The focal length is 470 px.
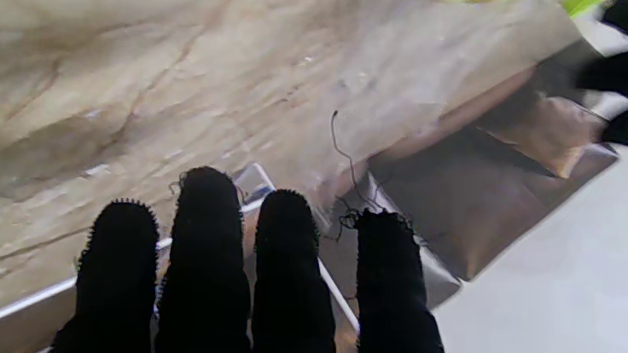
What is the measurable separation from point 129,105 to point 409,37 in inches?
7.72

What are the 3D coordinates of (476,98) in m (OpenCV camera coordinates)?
(0.266, -0.128, 0.806)

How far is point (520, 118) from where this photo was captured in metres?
0.812

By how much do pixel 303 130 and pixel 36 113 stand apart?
223 millimetres

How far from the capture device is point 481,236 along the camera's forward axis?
668 mm

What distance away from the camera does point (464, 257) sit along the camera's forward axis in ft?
2.110

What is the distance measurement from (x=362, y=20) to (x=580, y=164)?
0.686 m

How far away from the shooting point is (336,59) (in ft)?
0.862

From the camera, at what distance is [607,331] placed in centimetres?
64.4

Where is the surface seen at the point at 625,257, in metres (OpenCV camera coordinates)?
(0.454, 0.120, 0.716)

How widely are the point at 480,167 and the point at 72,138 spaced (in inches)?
25.96

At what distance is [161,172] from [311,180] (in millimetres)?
325

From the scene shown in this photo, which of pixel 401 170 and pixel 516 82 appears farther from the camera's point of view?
pixel 516 82

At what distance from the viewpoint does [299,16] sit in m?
0.196

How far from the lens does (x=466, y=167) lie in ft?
2.382

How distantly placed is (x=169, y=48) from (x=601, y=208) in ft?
2.541

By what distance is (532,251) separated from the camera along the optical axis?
67.7 centimetres

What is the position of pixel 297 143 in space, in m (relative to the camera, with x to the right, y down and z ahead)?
(-0.014, -0.025, 0.370)

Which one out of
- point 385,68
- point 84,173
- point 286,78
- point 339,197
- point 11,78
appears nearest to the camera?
point 11,78

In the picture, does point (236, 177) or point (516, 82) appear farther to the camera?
point (516, 82)

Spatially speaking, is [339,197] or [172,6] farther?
[339,197]

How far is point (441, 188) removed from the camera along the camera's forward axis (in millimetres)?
692

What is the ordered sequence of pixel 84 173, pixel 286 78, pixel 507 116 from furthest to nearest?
pixel 507 116 → pixel 286 78 → pixel 84 173
